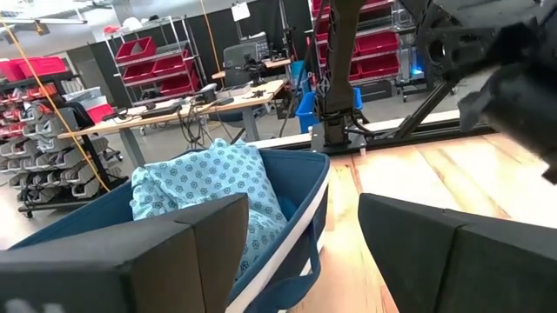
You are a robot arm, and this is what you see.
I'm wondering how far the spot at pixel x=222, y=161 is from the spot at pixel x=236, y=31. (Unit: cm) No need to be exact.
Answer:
They're about 366 cm apart.
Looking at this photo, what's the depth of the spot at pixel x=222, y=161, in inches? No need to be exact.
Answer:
Its depth is about 15 in.
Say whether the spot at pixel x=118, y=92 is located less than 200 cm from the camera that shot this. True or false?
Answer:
false
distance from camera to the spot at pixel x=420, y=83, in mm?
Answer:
Around 3397 mm.
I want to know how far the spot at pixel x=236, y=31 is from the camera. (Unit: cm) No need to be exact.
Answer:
The spot at pixel x=236, y=31 sits about 362 cm away.
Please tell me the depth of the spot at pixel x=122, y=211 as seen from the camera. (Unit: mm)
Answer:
That's 397 mm.
